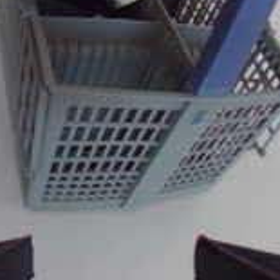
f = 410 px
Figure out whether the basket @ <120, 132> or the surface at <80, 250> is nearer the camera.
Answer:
basket @ <120, 132>
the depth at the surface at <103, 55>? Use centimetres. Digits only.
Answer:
22.8
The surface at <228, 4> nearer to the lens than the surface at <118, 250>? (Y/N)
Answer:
Y
